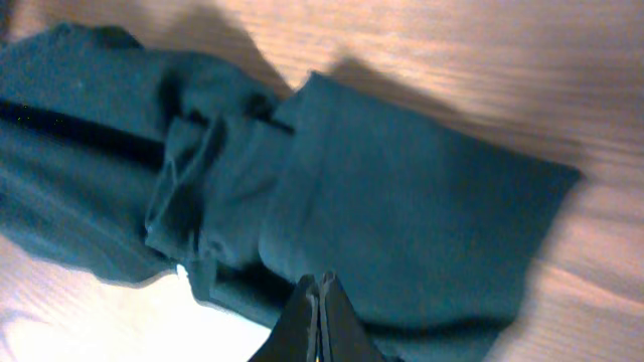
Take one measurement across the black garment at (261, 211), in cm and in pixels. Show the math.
True size ~ 15.2 cm
Edges: (233, 308), (296, 93)
Apparent size = sqrt((296 - 233)**2 + (308 - 93)**2) = 224 px
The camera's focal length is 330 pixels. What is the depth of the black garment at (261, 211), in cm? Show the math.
Depth = focal length * true size / apparent size = 330 * 15.2 / 224 = 22.4 cm
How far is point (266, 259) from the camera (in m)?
0.203
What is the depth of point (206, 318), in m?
0.253
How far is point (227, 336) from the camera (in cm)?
24.7
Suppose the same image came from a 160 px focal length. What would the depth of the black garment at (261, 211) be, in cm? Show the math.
Depth = focal length * true size / apparent size = 160 * 15.2 / 224 = 10.9 cm
